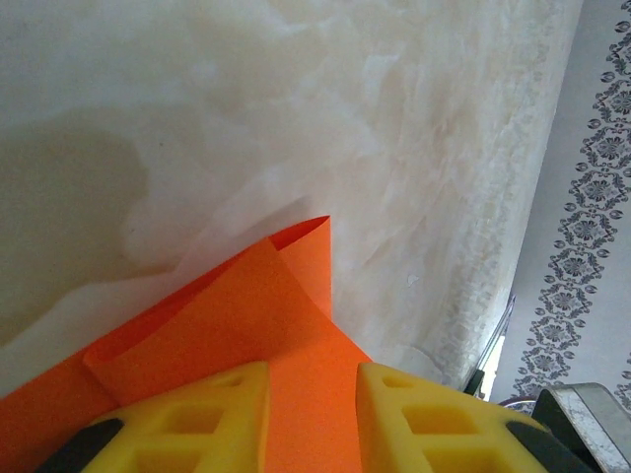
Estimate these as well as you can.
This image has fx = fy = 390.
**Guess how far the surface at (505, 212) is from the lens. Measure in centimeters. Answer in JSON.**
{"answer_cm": 36.1}

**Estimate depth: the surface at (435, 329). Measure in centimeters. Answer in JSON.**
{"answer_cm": 24.9}

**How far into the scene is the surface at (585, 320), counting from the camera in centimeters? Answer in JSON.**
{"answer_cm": 60.2}

